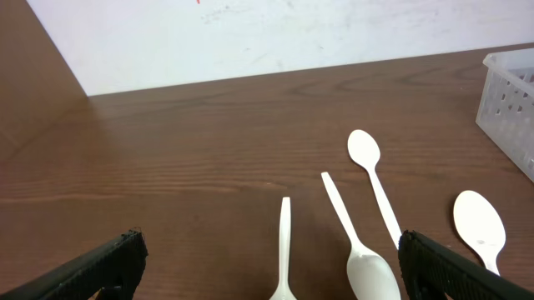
Find the distance between the white spoon at [364, 151] and the camera. -> approx. 347 millimetres
does the gripper need to shift right to line up with the container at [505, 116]
Write 1 for yes and 0 for no. -> 1
Is the white handle at [390, 220] on the gripper's right or left side? -> right
What depth would a depth sensor at the camera report for the white handle at [390, 220]? -> approx. 270 millimetres
I'd like the distance from the camera to the container. -> approx. 302 millimetres
